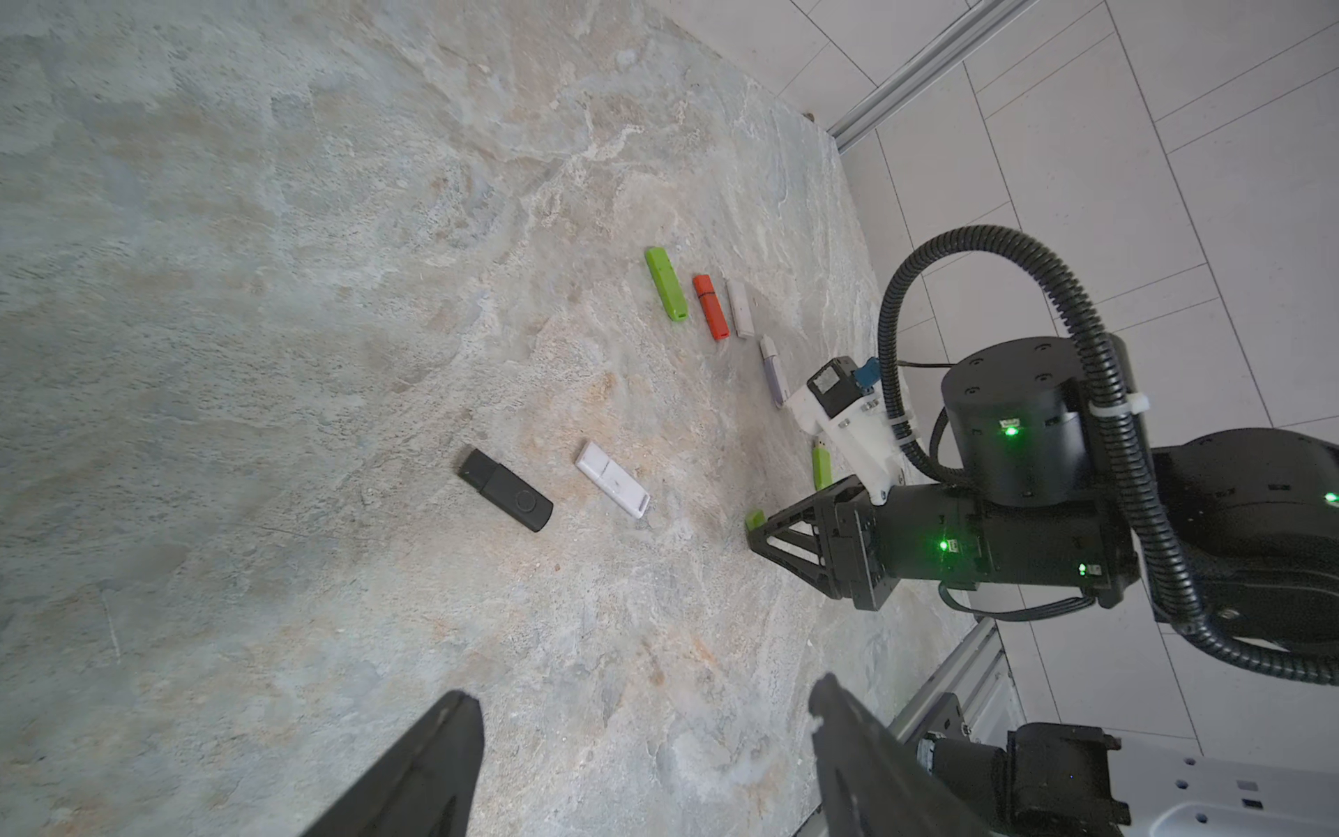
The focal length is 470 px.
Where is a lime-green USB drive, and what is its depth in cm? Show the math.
Location: (662, 271)
Edges: (653, 247), (681, 320)
Apparent size = sqrt((681 - 653)**2 + (320 - 247)**2) = 78 px
Physical size ~ 5.8 cm
Distance from the camera = focal length * physical size / apparent size = 470 * 5.8 / 78 = 34.9 cm
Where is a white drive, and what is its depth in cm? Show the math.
Location: (597, 466)
Edges: (582, 451), (645, 509)
Apparent size = sqrt((645 - 582)**2 + (509 - 451)**2) = 86 px
Physical size ~ 5.5 cm
Distance from the camera = focal length * physical size / apparent size = 470 * 5.5 / 86 = 30.1 cm
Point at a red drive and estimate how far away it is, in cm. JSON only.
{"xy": [713, 312], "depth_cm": 39.8}
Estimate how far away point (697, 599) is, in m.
0.321
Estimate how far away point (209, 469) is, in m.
0.178
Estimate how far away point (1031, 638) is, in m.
0.648
